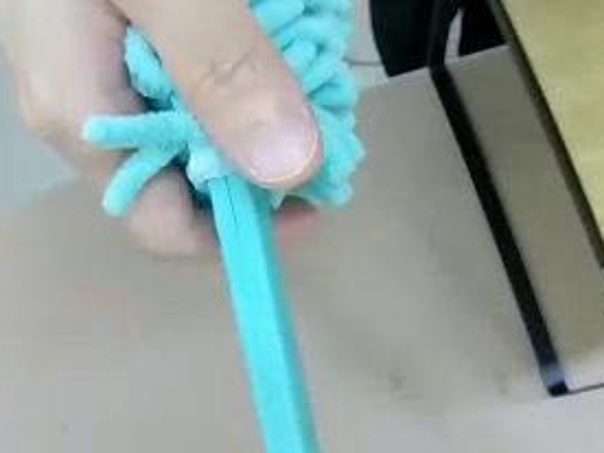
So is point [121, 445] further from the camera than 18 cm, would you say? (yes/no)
yes
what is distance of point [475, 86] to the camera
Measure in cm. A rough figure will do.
47 cm
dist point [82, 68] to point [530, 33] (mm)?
199 mm
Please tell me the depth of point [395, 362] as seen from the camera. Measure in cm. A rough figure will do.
43 cm
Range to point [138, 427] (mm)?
430 mm
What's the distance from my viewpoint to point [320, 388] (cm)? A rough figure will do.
43 cm
